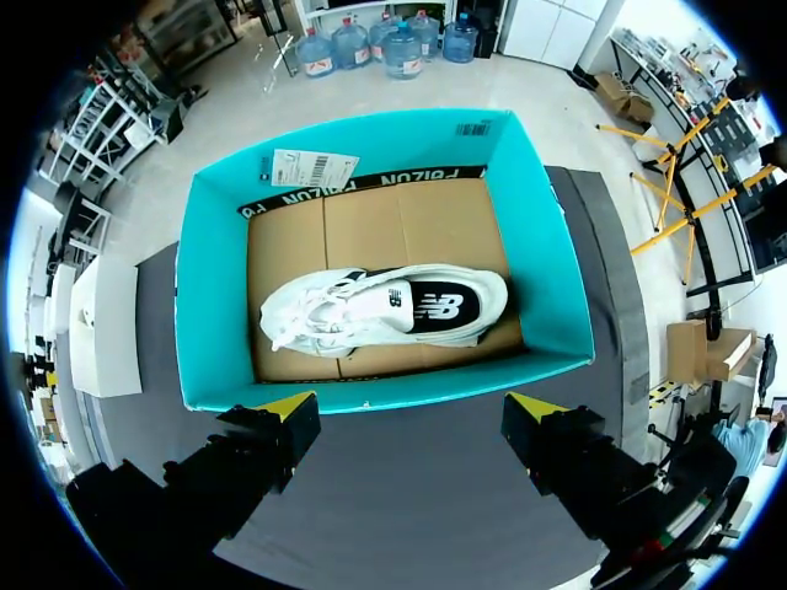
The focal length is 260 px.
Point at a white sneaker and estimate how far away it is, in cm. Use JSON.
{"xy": [326, 312], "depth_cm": 25.7}
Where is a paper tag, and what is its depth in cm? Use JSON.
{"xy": [296, 169], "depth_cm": 27.8}
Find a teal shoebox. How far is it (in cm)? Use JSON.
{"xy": [433, 144], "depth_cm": 27.9}
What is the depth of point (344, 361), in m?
0.33
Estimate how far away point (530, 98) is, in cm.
137.8
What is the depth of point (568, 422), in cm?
6.6
